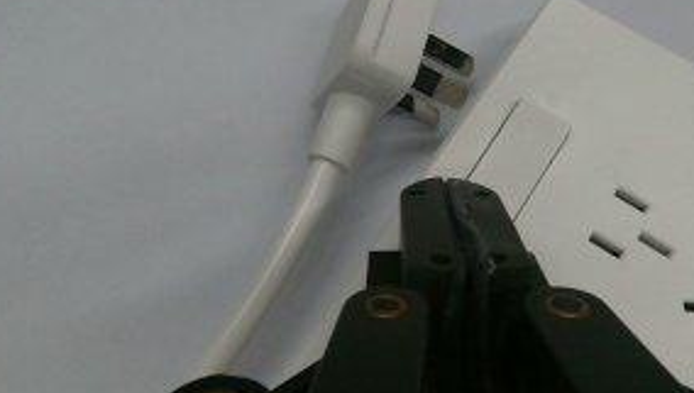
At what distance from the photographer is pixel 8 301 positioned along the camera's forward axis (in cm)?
14.1

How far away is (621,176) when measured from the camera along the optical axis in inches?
4.50

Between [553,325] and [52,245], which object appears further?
[52,245]

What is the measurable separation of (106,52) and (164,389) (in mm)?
98

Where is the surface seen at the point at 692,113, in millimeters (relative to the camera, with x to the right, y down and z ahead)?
(83, -20, 119)

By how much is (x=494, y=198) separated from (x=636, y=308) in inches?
1.64

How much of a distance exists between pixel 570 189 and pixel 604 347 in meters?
0.06

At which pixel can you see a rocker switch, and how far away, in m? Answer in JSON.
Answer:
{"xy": [519, 155], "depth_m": 0.118}

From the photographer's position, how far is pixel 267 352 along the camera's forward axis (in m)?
0.13

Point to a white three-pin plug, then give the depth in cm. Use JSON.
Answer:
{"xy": [384, 32], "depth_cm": 12.1}

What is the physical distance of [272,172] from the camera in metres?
0.15

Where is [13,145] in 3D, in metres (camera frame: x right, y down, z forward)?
(-0.090, -0.014, 0.156)

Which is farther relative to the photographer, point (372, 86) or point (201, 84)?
point (201, 84)

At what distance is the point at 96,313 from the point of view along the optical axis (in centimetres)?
13.8

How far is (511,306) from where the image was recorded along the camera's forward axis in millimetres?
76

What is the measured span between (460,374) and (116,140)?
118 millimetres

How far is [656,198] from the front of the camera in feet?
0.37

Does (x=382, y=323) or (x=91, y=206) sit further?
(x=91, y=206)

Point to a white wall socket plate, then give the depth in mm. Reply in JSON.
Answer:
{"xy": [670, 174], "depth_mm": 114}

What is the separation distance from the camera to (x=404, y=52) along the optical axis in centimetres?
12.1
